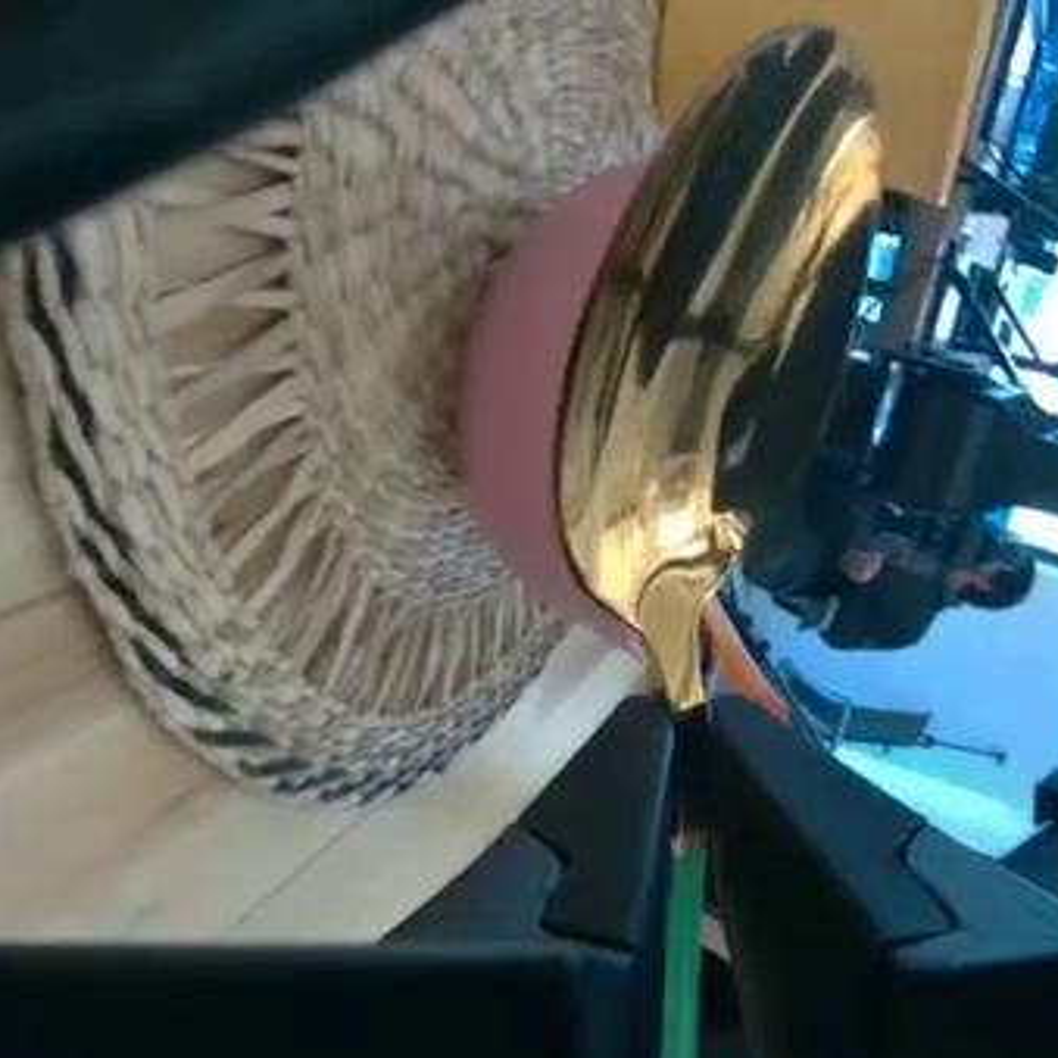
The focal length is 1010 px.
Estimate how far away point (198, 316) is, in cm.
19.8
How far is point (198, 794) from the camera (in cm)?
24.9
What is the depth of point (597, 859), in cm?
6.9
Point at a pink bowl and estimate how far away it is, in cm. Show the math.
Position in the image: (541, 285)
Endpoints: (546, 596), (553, 206)
Apparent size = sqrt((553 - 546)^2 + (596 - 206)^2) = 390 px
True size ≈ 10.5 cm
Depth = focal length * true size / apparent size = 1010 * 10.5 / 390 = 27.2 cm
